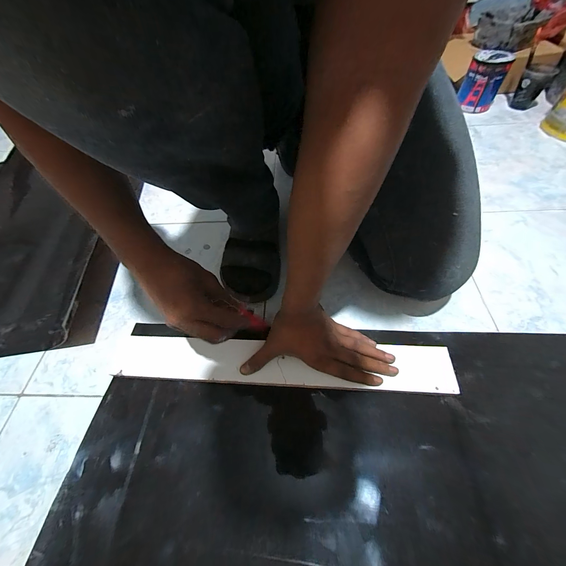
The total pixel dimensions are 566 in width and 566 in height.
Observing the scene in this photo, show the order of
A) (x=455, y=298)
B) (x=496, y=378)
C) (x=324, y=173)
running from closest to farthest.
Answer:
(x=324, y=173) < (x=496, y=378) < (x=455, y=298)

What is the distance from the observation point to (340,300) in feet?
1.559

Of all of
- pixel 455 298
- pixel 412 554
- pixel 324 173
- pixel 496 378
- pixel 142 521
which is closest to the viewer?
pixel 324 173

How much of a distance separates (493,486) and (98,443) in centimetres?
53.4

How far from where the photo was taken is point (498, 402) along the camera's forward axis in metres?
0.364

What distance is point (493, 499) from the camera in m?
0.313

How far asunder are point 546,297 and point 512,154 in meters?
0.455

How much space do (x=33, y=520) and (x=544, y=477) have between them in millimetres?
660

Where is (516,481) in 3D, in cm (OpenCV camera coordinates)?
(29.8, 25.2, 32.1)

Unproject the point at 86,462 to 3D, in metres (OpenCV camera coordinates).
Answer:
(-0.272, 0.250, 0.350)

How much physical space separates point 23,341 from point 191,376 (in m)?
0.351

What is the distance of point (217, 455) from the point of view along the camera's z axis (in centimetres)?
35.2

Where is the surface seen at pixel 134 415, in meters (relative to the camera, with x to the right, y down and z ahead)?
(-0.228, 0.204, 0.388)

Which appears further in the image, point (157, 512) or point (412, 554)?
point (157, 512)

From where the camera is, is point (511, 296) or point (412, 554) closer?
point (412, 554)

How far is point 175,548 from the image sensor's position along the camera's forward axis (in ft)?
1.003

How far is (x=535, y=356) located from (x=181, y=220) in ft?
2.430

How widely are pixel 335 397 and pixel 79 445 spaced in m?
0.373

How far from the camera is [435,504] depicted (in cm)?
30.9

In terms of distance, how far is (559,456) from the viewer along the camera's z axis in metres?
0.331

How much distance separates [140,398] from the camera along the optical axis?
1.316ft

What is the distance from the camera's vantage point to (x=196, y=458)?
0.354 metres

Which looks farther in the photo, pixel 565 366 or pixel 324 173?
pixel 565 366
